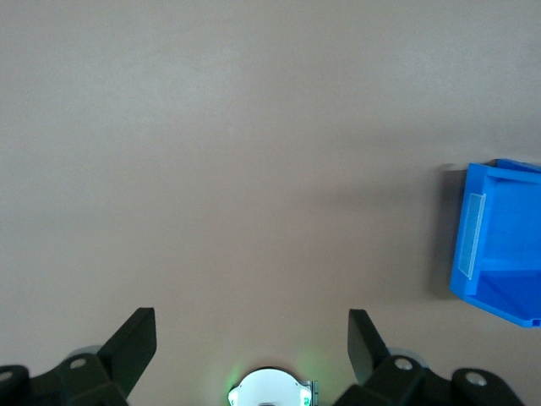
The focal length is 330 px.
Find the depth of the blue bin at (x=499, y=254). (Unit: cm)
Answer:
62.2 centimetres
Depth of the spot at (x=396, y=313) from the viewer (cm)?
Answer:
67.1 centimetres
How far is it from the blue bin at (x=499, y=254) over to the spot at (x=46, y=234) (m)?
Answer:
0.892 metres
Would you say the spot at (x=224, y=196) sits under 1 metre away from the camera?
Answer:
yes
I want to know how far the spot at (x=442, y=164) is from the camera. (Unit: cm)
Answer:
58.0 centimetres
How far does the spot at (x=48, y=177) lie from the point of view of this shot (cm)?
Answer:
62.3 centimetres
